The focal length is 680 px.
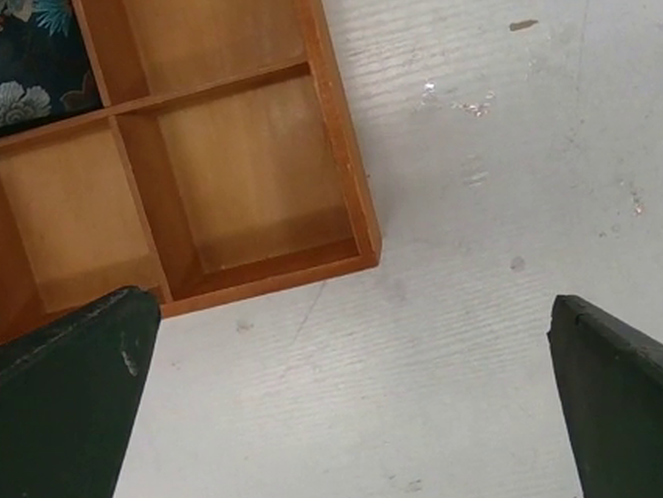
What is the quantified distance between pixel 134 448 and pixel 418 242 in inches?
7.27

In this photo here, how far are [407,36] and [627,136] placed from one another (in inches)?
4.36

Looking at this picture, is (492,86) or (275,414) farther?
(275,414)

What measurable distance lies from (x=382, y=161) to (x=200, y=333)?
12.6 cm

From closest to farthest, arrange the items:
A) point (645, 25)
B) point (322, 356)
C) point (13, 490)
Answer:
point (13, 490), point (645, 25), point (322, 356)

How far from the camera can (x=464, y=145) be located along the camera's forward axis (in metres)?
0.310

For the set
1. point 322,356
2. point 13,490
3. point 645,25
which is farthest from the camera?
point 322,356

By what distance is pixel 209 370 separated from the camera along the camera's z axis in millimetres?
348

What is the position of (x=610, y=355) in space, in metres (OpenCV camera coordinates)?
(0.046, 0.017, 0.108)

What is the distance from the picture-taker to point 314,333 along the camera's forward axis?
337 mm

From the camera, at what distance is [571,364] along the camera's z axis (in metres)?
0.131

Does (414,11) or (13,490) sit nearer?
(13,490)

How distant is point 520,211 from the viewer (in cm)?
31.3

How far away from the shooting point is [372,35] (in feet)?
0.997

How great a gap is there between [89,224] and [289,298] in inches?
4.06

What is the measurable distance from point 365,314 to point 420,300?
2.8cm

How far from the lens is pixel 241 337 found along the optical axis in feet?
1.123

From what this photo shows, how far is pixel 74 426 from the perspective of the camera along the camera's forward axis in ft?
0.377

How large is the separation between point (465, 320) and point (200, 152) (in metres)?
0.150

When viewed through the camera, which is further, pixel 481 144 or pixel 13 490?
pixel 481 144

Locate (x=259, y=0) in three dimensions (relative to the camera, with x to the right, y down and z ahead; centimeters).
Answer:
(-3.2, -11.2, 30.3)

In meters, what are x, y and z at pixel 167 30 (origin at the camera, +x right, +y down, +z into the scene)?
(-0.074, -0.100, 0.310)

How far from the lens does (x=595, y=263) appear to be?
31.4 centimetres
